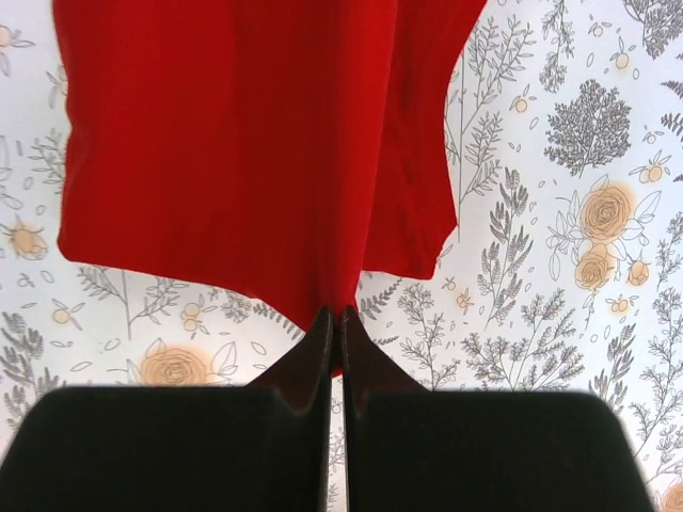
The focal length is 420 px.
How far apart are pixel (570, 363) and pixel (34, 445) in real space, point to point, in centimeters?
35.5 centimeters
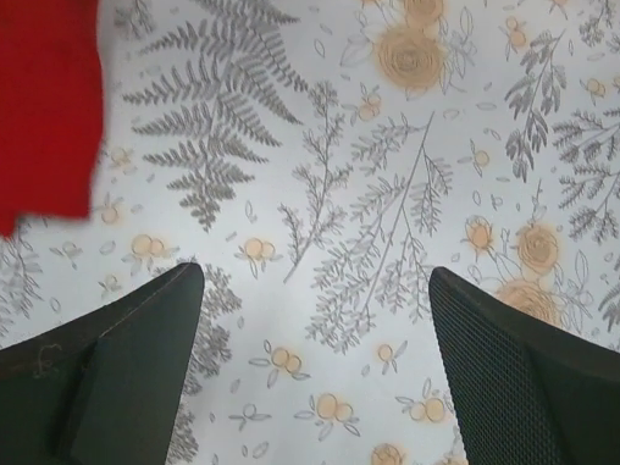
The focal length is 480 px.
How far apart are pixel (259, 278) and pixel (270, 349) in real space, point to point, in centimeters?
3.8 centimeters
